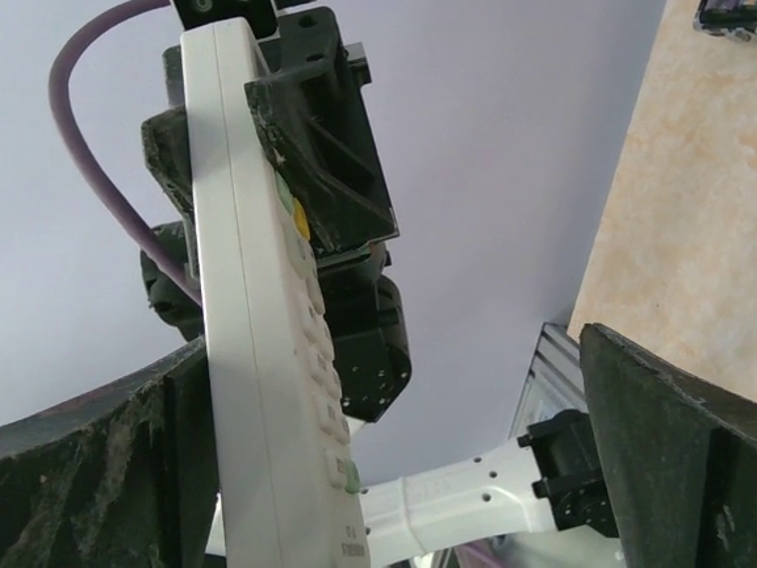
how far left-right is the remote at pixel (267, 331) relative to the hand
29 mm left.

